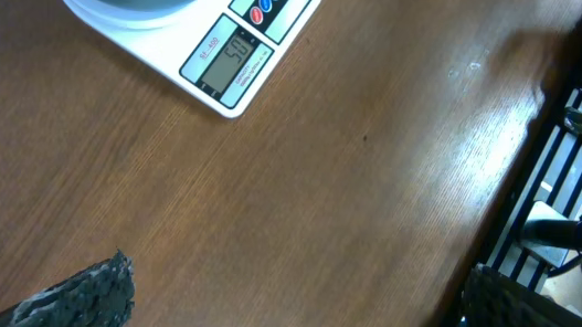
> I need to know: is the surface at (87, 199) nearer the camera than the surface at (430, 35) is?
yes
> Depth reading at the surface at (270, 272)? Use a full sentence.
The distance between the camera and the surface at (270, 272) comes out to 0.318 m.
> What's the depth of the surface at (529, 180) in this frame? Use a full sentence.
The estimated depth of the surface at (529, 180) from the camera is 0.336 m.
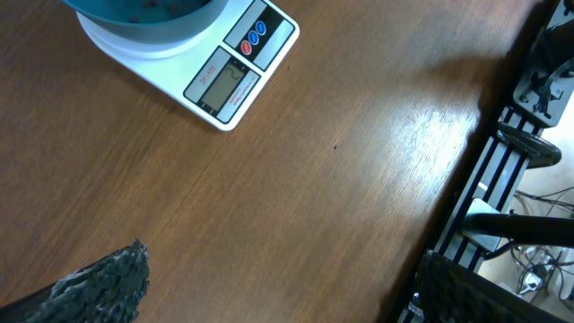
> I need to know: is the surface at (100, 295) nearer the camera than the surface at (497, 224) is?
yes
> Depth reading at the surface at (108, 266)? Use a full sentence.
The distance between the camera and the surface at (108, 266) comes out to 0.076 m.
> What's the depth of the surface at (548, 244) in this frame? Use a full sentence.
The estimated depth of the surface at (548, 244) from the camera is 0.245 m.
